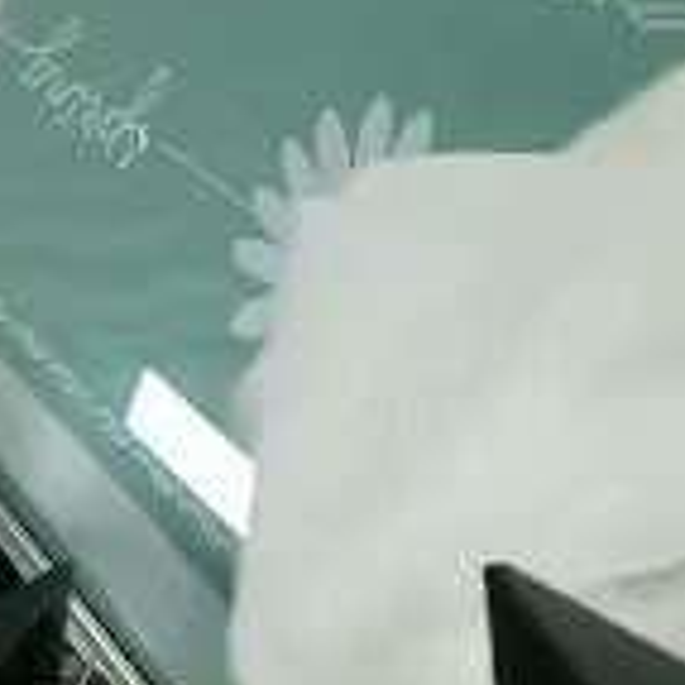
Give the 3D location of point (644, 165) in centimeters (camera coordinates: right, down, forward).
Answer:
(8.5, -5.0, 31.9)

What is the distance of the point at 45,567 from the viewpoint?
20.14 inches

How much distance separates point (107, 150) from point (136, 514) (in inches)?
6.36

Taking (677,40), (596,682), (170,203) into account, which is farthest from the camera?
(170,203)

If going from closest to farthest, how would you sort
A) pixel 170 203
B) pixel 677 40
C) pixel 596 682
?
pixel 596 682 → pixel 677 40 → pixel 170 203

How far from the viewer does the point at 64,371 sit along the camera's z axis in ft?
1.659

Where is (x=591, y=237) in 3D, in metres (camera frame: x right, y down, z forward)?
(0.073, -0.031, 0.329)

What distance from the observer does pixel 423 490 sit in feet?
1.202

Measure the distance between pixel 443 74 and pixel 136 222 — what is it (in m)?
0.164

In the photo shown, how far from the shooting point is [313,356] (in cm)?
40.1

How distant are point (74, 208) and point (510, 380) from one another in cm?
24.6

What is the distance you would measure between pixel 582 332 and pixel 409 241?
2.83 inches

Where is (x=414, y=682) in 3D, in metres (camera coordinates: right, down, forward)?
(0.024, 0.115, 0.368)

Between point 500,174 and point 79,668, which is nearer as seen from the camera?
point 500,174

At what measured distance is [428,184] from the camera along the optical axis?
36.8cm

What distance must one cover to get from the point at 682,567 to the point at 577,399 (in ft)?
0.183

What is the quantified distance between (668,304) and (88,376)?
27.5 cm

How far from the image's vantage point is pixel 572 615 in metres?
0.170

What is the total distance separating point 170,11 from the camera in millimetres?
458

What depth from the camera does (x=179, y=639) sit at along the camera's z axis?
1.471 feet

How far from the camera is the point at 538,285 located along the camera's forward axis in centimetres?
34.0

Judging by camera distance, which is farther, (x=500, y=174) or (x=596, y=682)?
(x=500, y=174)

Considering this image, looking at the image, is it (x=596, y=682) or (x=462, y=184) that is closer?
(x=596, y=682)
